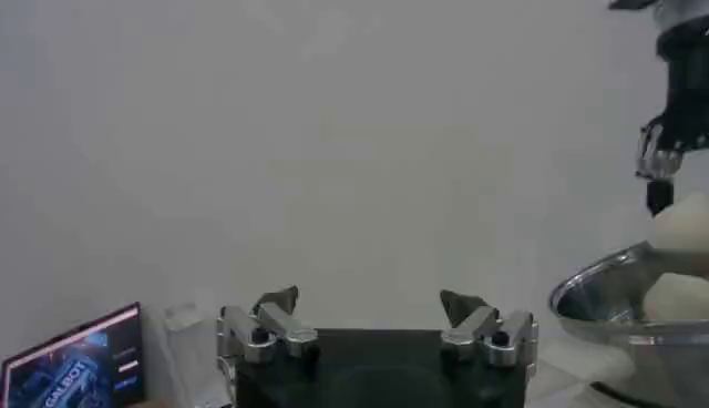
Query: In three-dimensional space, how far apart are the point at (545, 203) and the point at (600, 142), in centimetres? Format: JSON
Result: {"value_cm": 14.7}
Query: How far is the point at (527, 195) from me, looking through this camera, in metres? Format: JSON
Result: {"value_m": 0.666}
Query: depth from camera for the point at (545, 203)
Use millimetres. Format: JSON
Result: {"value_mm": 664}
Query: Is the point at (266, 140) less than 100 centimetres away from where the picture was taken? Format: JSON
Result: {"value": true}
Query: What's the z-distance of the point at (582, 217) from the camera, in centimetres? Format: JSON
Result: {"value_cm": 65.6}
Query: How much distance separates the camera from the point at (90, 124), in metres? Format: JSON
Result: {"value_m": 0.747}
